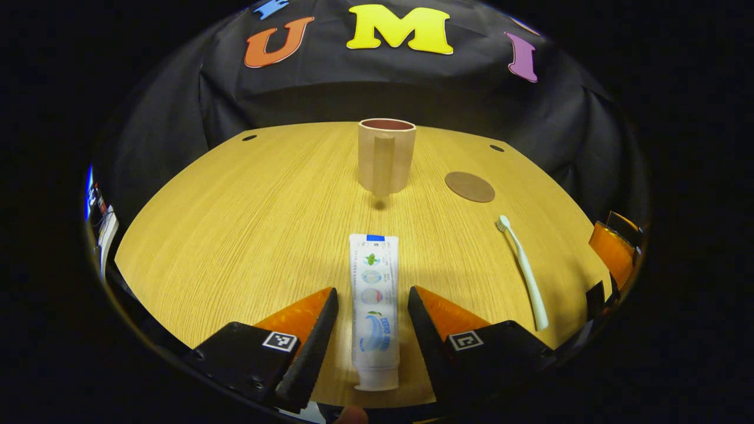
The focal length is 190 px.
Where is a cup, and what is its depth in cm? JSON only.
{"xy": [386, 153], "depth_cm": 19.3}
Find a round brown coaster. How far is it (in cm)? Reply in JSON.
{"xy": [464, 183], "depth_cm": 28.2}
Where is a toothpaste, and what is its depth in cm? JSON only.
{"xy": [375, 358], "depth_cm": 9.8}
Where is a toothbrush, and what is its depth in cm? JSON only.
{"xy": [503, 224], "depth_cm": 19.9}
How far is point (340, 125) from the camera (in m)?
0.521
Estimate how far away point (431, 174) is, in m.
0.299
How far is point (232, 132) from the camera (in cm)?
54.4
